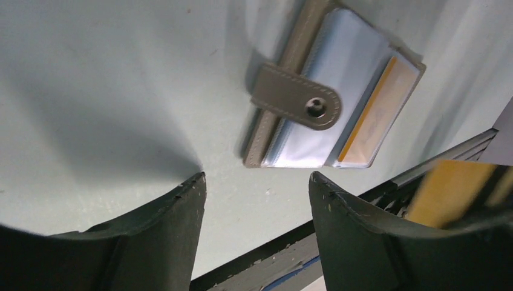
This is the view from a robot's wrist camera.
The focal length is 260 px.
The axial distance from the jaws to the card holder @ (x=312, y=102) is 1.6 centimeters.
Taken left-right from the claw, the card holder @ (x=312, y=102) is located 2.8 centimeters to the right.
